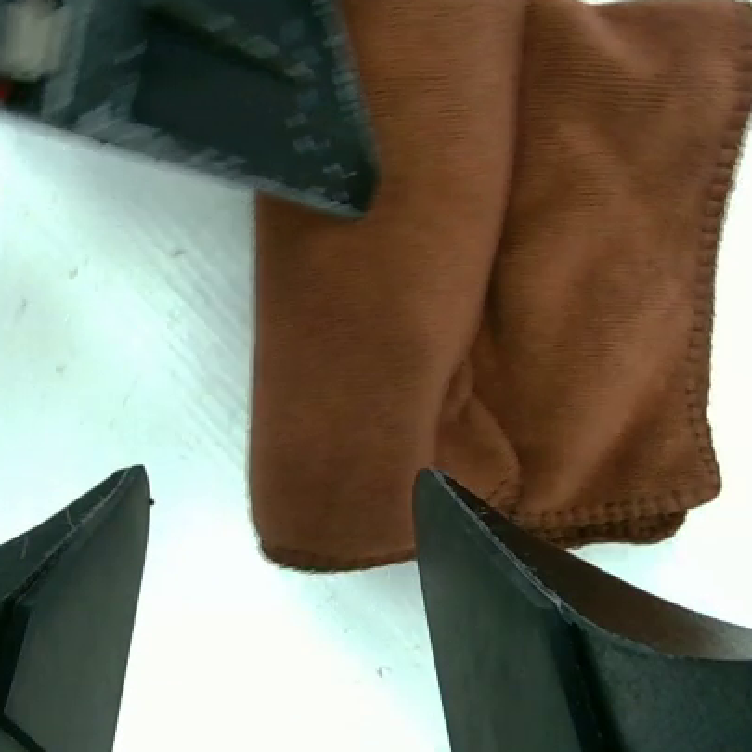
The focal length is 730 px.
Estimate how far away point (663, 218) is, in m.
0.191
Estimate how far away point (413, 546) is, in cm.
18.5
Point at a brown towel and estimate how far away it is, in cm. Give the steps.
Location: (500, 331)
Endpoints: (257, 241), (712, 284)
Size in pixels = √((712 − 257)² + (284 − 241)²) = 457 px
Real size ≈ 12.3 cm
Depth = focal length × real size ÷ size in pixels = 730 × 12.3 ÷ 457 = 19.6 cm
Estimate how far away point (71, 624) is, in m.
0.096
